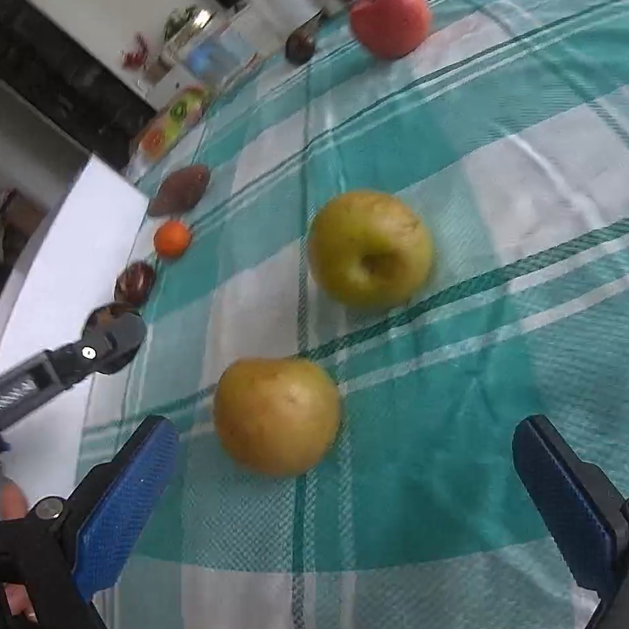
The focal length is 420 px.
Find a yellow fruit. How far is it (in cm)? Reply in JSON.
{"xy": [275, 408], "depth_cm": 13.5}
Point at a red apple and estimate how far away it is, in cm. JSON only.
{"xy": [391, 17], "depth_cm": 26.1}
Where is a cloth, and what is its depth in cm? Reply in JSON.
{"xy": [627, 134], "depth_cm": 14.4}
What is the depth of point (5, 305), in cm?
50.9
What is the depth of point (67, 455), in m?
0.280
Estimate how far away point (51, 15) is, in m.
1.919
